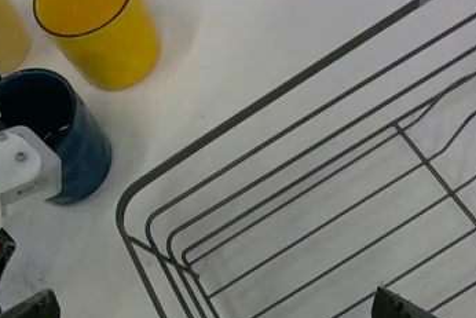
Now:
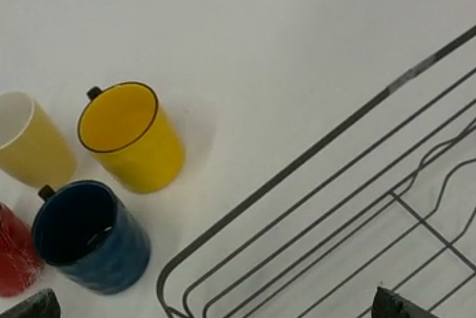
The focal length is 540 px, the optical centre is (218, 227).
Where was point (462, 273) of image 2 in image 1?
[463, 226]
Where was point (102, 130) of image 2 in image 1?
[63, 8]
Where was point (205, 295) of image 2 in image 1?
[171, 222]
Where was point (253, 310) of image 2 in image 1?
[224, 241]
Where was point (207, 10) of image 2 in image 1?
out of view
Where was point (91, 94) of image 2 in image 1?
out of view
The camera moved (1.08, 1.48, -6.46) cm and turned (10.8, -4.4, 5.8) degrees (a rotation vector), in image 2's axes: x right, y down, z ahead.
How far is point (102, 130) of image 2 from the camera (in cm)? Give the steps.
Match in image 1: (63, 8)
Lens distortion: small
Without the rotation = (63, 8) rotated by (-10.8, 4.4, -5.8) degrees = (99, 135)
Parallax in y = 135 - 130 = 5 px, too small to triangulate
Depth ≈ 56.7 cm
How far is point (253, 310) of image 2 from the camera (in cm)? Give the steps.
Match in image 1: (224, 241)
Lens distortion: small
Without the rotation = (224, 241) rotated by (-10.8, 4.4, -5.8) degrees = (273, 342)
Parallax in y = 342 - 310 = 32 px
Pixels from centre = 342 - 227 = 115 px
Depth = (focal length × move down - pixels from centre × move ahead) / parallax = (540 × 1.48 - 115 × (-6.46)) / 32 = (799.2 - (-742.9)) / 32 = 1542.1 / 32 = 48.2 cm
